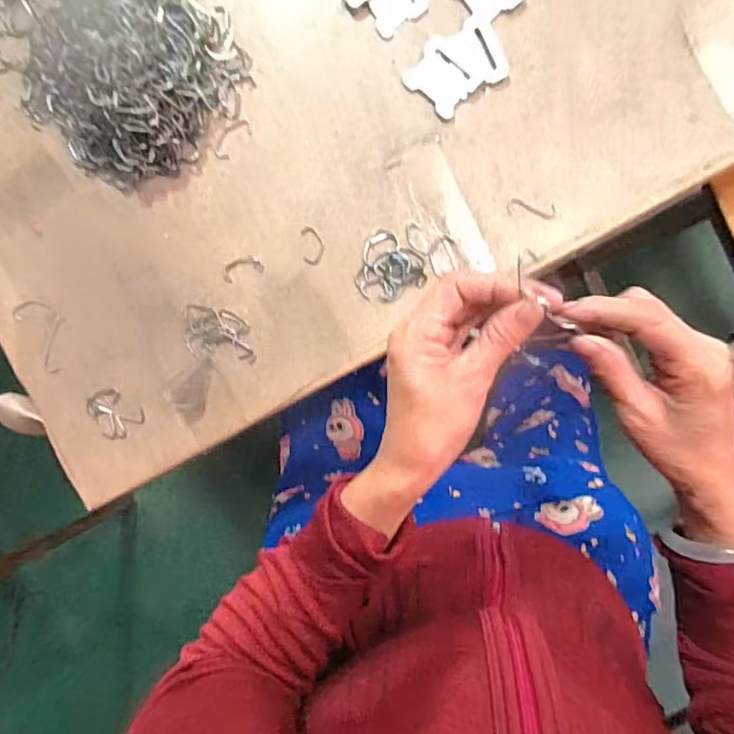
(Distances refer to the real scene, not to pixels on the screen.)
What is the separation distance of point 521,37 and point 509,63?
23mm

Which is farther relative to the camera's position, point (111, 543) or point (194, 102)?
point (111, 543)

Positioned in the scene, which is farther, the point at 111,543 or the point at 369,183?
the point at 111,543

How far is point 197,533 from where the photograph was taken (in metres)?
1.275

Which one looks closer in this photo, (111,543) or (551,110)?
(551,110)

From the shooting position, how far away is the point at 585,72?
1.357 feet

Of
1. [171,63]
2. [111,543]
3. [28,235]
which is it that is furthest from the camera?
[111,543]

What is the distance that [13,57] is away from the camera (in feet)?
1.540

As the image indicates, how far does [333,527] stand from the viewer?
0.315 metres

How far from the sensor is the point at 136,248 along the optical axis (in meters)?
0.465

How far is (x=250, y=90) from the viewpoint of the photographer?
447 millimetres

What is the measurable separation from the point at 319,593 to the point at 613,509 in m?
0.327

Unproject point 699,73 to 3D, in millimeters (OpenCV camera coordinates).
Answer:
(257, -227, 411)

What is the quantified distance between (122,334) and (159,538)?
98.4cm

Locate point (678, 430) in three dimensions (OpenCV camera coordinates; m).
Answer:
(0.161, 0.033, 0.276)

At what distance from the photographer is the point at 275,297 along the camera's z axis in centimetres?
45.2

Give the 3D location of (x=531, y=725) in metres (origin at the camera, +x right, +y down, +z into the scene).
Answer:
(0.073, 0.160, 0.237)

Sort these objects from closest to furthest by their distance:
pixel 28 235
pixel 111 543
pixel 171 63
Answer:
1. pixel 171 63
2. pixel 28 235
3. pixel 111 543

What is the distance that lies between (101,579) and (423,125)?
4.531ft

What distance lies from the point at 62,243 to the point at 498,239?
37.6 cm

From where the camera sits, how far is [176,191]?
0.459 metres

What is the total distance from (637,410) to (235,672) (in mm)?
276

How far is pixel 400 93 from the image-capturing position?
1.428ft
